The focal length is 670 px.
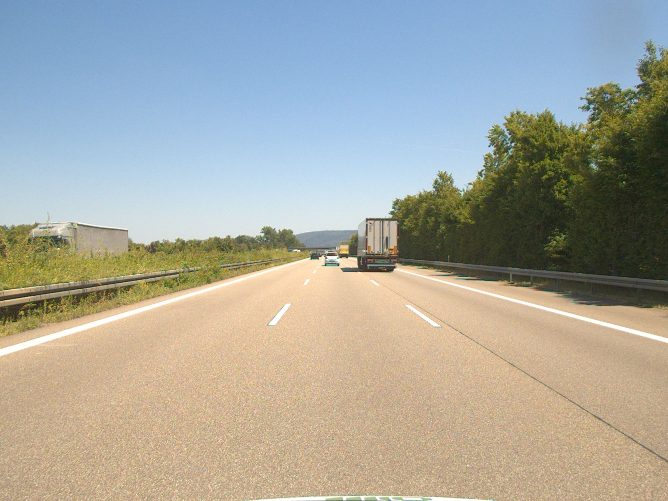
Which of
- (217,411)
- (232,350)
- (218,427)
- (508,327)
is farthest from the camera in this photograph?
(508,327)

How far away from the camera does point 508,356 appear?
9959 millimetres

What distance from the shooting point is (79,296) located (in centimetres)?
1741

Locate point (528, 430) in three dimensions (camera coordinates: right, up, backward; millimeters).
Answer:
(1684, -1483, -5810)

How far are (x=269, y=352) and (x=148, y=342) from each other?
7.78 ft

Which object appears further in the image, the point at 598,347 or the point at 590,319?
the point at 590,319

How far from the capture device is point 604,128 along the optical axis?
32426 millimetres

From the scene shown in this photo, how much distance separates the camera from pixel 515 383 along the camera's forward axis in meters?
7.91

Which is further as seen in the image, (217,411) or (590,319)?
(590,319)

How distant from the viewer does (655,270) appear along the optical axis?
2545 cm

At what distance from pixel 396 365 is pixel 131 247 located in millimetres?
18647

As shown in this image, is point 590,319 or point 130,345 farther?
point 590,319

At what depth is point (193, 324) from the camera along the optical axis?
46.2ft

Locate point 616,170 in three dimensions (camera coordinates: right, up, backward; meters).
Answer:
(11.67, 3.17, -27.69)

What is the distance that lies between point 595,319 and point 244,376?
10225mm

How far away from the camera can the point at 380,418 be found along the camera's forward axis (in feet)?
20.4

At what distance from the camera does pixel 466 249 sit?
6054 cm

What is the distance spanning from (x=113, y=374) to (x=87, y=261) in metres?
13.9

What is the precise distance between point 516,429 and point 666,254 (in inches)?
869

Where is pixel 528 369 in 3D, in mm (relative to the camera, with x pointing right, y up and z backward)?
(2563, -1493, -8848)

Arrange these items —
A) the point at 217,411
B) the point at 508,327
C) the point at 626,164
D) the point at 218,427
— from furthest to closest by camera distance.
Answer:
1. the point at 626,164
2. the point at 508,327
3. the point at 217,411
4. the point at 218,427

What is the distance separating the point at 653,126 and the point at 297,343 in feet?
60.2

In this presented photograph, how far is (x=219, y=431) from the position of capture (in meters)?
5.75
